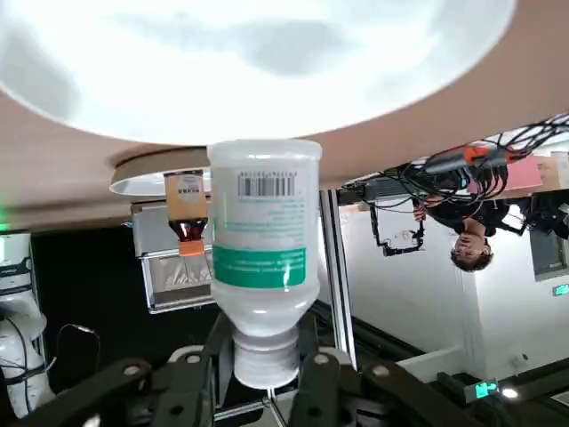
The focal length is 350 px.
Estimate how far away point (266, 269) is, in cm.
12.6
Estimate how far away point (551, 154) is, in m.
0.818
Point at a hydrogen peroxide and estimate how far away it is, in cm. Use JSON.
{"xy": [265, 241], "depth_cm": 12.6}
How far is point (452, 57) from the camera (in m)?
0.146
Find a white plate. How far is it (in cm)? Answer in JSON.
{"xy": [258, 63], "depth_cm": 15.9}
